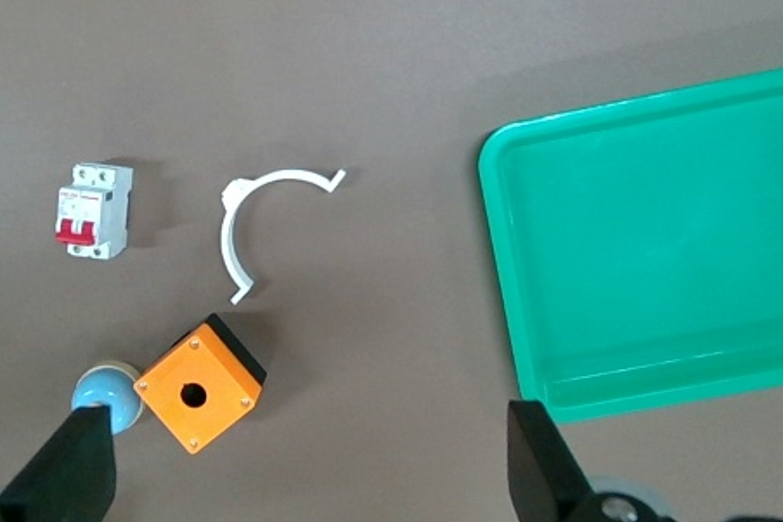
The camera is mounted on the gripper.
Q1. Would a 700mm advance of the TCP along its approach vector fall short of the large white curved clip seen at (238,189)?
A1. No.

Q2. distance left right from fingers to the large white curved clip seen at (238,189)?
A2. 88mm left.

